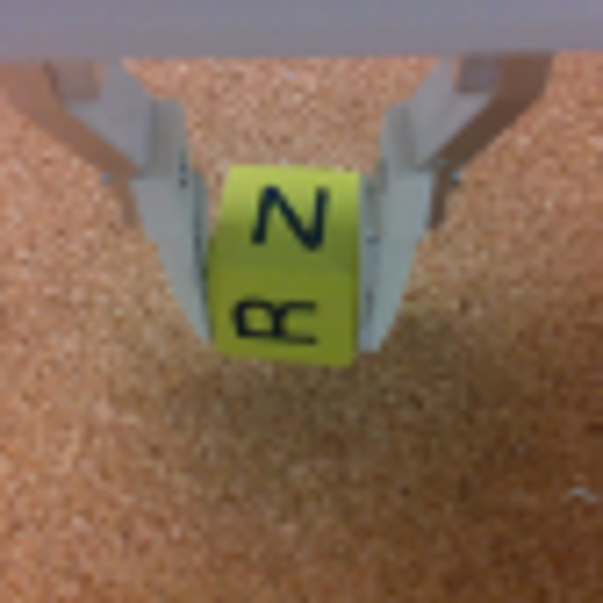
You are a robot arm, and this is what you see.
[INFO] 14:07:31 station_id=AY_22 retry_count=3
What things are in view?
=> A lettered block, two gripper fingers and a speckled brown surface are in view.
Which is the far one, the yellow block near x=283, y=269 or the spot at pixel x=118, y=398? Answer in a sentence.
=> In this photo, of the yellow block near x=283, y=269 and the spot at pixel x=118, y=398, the more distant one is the spot at pixel x=118, y=398.
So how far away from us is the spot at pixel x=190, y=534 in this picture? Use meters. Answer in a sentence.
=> In camera coordinates, the spot at pixel x=190, y=534 has a depth of 0.192 m.
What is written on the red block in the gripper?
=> The block in the gripper is yellow-green, not red, and it has the letters N and R on it.
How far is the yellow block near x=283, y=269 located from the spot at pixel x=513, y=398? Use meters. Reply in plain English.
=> Straight-line distance, the yellow block near x=283, y=269 to the spot at pixel x=513, y=398: 0.078 m.
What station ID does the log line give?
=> The station ID is AY_22.
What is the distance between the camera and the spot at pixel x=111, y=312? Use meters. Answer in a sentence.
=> The distance between the lens and the spot at pixel x=111, y=312 is 0.236 m.
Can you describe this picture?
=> A gripper with two grey fingers is holding a block with dark letters on it above a speckled brown surface.
